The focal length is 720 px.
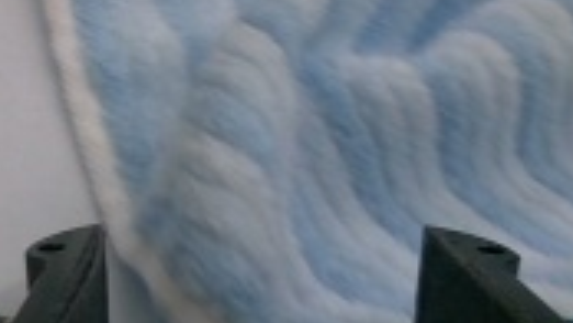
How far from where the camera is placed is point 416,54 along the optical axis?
153mm

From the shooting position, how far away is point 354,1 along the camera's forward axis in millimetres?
158

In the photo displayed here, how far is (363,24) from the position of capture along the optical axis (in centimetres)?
15.5

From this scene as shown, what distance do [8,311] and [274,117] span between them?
5.4 centimetres

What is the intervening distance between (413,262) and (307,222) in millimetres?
18

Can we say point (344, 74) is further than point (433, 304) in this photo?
Yes

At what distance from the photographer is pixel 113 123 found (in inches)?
5.30

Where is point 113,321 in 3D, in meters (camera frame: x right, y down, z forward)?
(-0.026, 0.024, 0.103)

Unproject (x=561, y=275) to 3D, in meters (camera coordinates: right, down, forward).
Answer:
(0.044, 0.019, 0.122)

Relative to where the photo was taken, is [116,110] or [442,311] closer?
[442,311]

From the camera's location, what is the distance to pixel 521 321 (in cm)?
7.7

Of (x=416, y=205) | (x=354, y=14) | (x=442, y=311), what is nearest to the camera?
(x=442, y=311)

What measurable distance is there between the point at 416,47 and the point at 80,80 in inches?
2.74

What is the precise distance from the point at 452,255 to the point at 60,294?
49 millimetres

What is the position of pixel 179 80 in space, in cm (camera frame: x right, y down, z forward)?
(-2.0, -1.5, 13.5)

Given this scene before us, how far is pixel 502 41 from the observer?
6.19 inches

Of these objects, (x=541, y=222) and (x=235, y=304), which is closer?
(x=235, y=304)

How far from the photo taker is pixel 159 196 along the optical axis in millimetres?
109

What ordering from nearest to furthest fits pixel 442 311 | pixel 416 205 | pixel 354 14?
1. pixel 442 311
2. pixel 416 205
3. pixel 354 14

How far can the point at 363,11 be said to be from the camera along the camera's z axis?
157 mm

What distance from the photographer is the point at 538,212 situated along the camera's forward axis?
13.5cm
